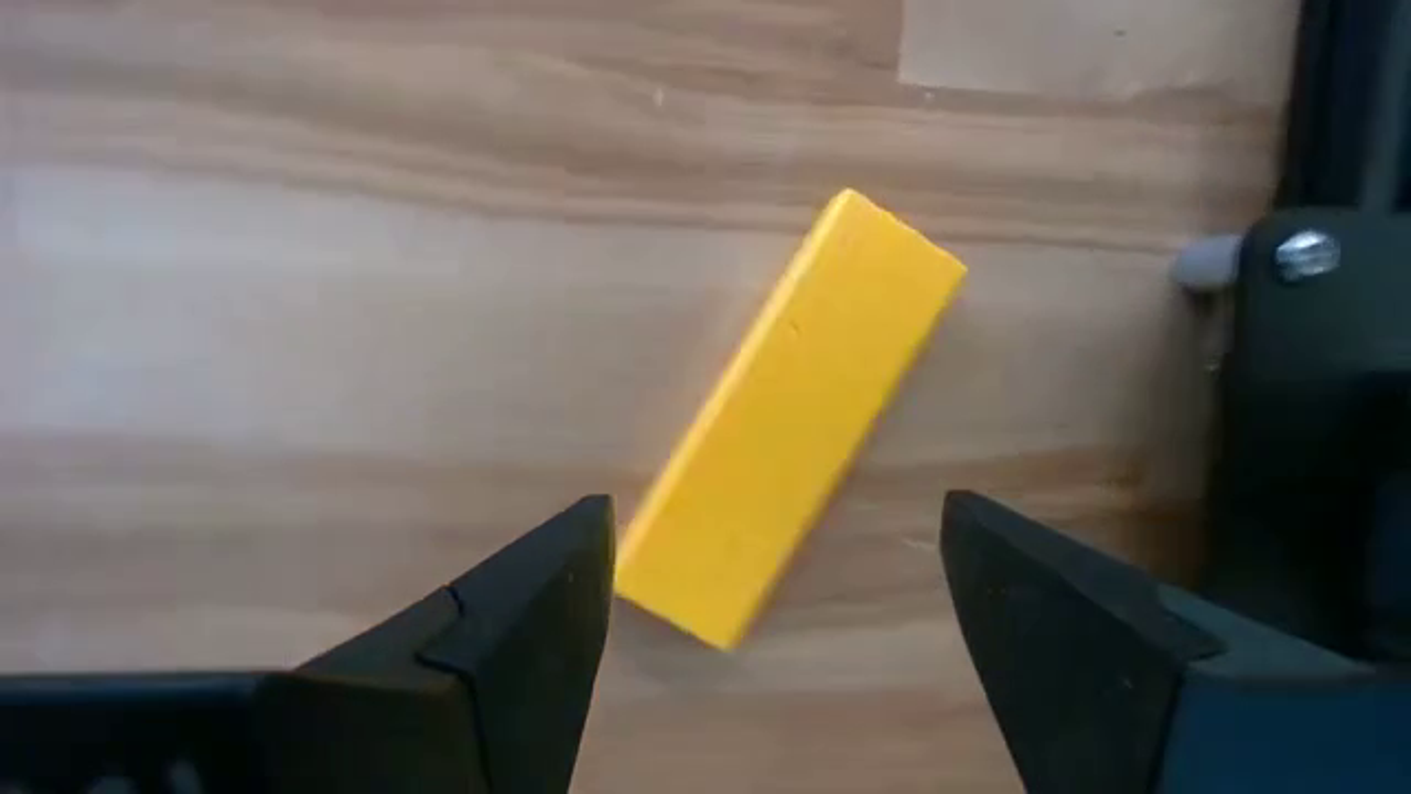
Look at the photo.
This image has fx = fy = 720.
Width of the yellow bar please.
=> 0.031 meters
The yellow bar, length end to end?
=> 0.090 meters
What's the depth of the yellow bar in this frame?
=> 0.138 meters
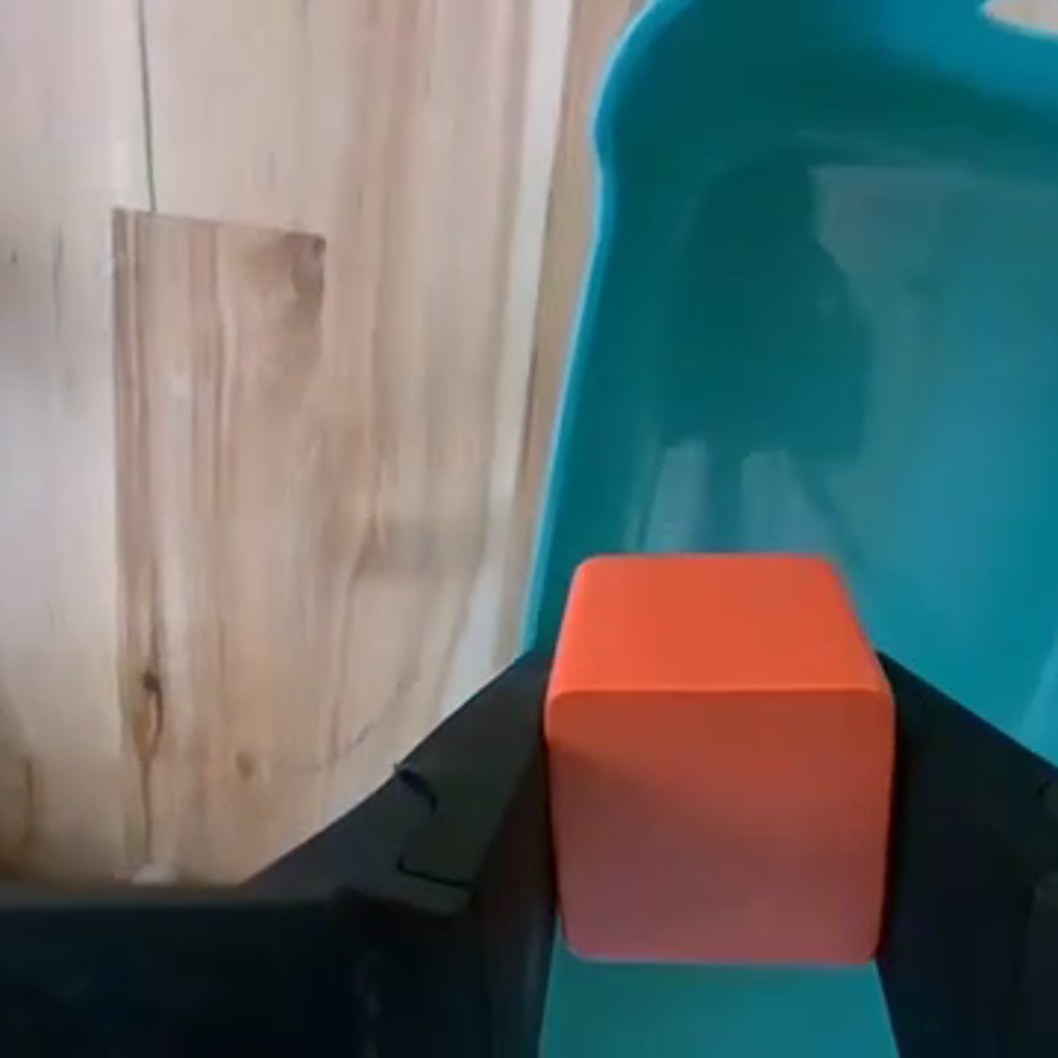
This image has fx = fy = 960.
Width of the red-orange cube please.
=> 0.030 meters
What's the depth of the red-orange cube in this frame?
=> 0.081 meters
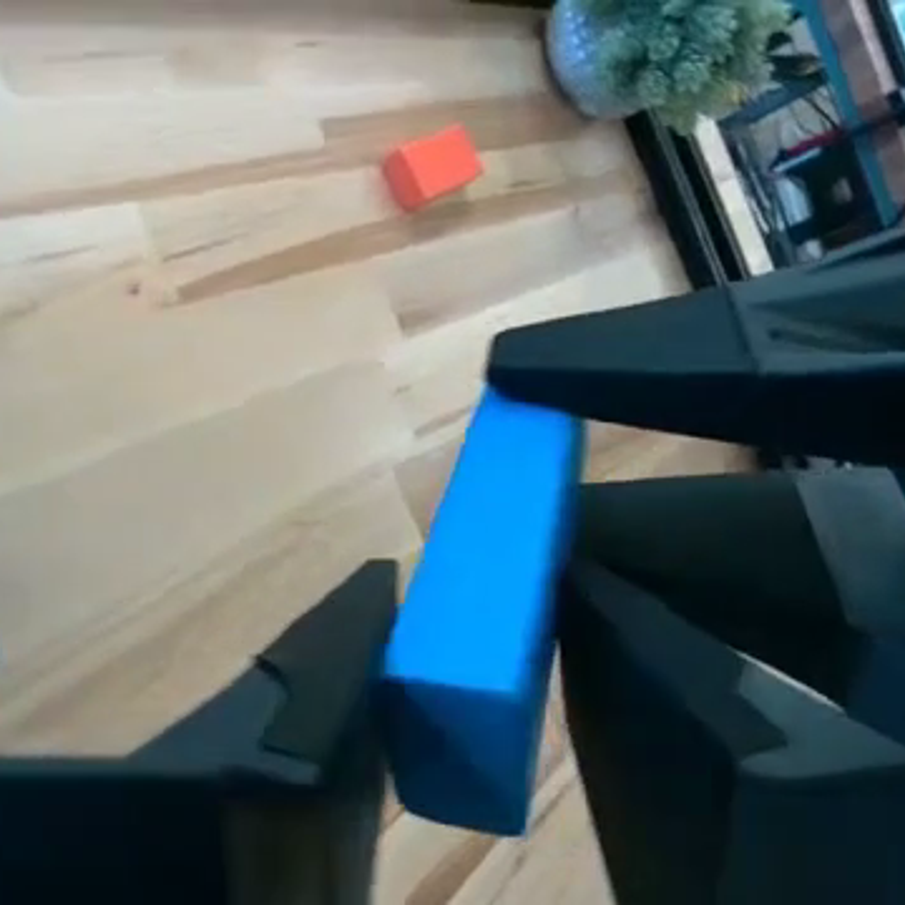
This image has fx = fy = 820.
Width of the red-orange block please.
=> 0.035 meters
What's the depth of the red-orange block in this frame?
=> 0.428 meters
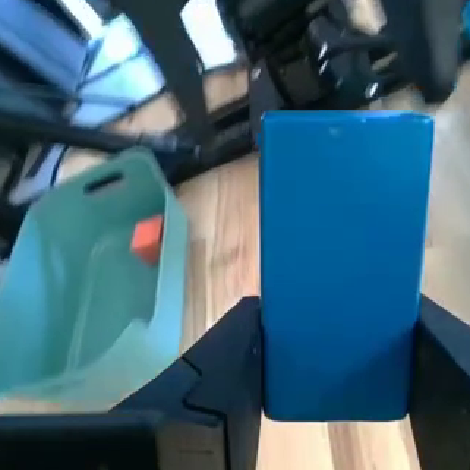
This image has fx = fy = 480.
Width of the blue block please.
=> 0.029 meters
What's the depth of the blue block in this frame?
=> 0.085 meters
